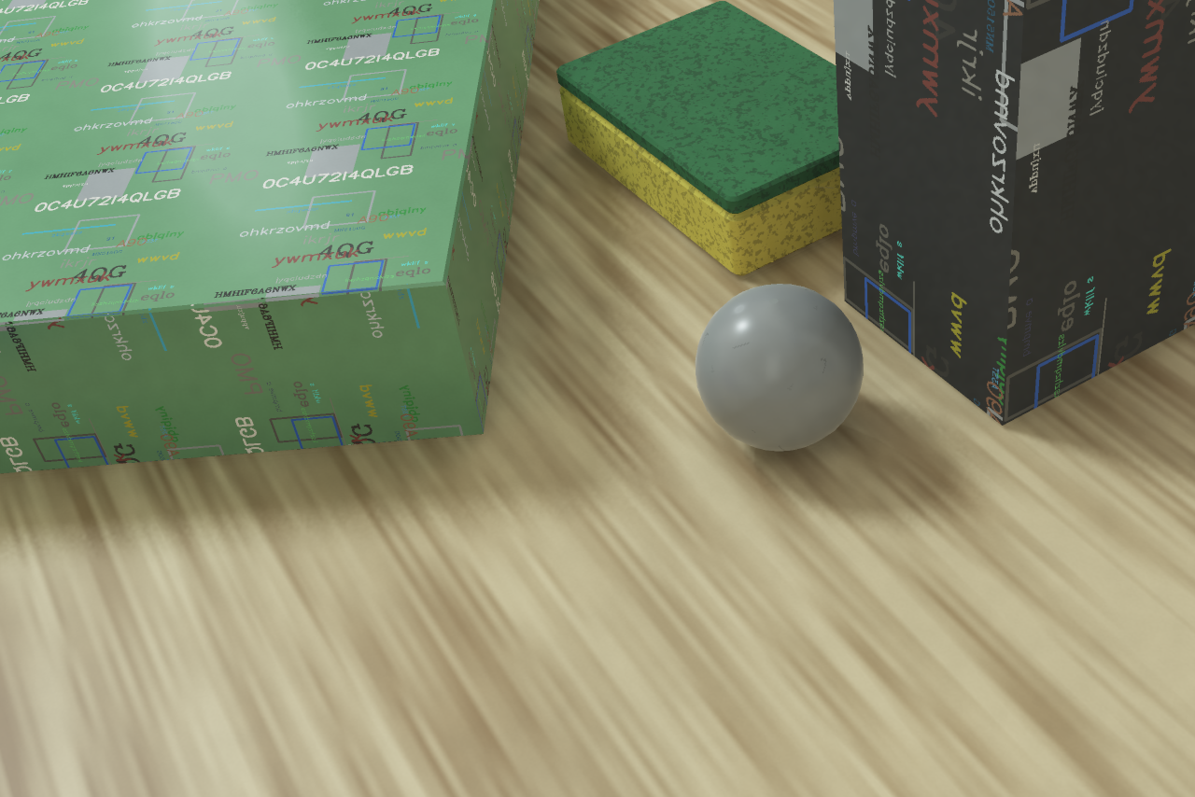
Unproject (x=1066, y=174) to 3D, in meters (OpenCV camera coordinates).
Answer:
(0.108, -0.052, 0.347)

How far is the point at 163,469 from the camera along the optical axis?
421 mm

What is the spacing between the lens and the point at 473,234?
423 mm

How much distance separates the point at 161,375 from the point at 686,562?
5.90 inches

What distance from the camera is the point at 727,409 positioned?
373 mm

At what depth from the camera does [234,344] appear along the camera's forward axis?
39.5 centimetres

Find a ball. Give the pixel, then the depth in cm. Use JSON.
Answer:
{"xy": [779, 367], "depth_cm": 36.4}

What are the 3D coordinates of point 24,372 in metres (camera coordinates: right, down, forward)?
(-0.154, -0.007, 0.403)

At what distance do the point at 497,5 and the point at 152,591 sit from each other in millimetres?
228

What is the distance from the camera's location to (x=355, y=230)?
403 millimetres

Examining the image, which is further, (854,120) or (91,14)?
(91,14)

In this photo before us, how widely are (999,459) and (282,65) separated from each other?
25.7 centimetres

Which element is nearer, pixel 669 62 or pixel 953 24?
pixel 953 24

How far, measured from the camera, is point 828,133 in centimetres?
45.1

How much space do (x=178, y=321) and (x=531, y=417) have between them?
98mm

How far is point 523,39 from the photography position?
0.554m

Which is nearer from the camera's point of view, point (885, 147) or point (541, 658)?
point (541, 658)

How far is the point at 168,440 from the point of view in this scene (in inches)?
16.46
